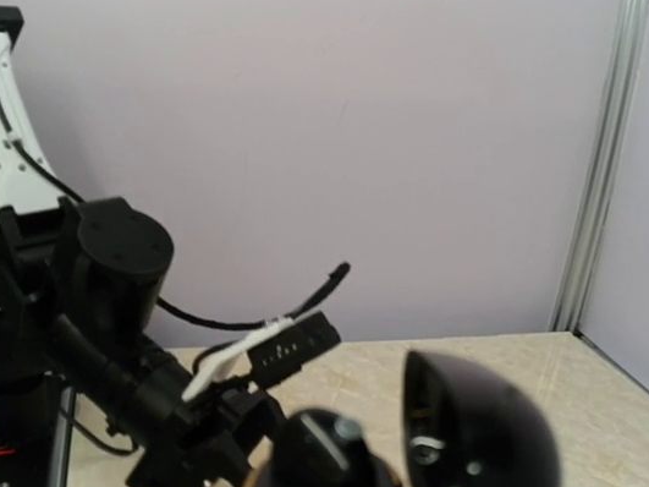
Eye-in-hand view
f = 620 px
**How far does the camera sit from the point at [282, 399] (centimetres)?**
Roughly 67.3 centimeters

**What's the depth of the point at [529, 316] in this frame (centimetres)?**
Roughly 97.1 centimeters

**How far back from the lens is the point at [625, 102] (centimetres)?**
Roughly 85.0 centimeters

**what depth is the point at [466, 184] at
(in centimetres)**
Roughly 85.0 centimeters

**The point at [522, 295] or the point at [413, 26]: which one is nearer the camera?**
The point at [413, 26]

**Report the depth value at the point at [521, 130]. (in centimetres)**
Roughly 84.7 centimeters

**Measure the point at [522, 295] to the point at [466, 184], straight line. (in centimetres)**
Roughly 22.3 centimeters

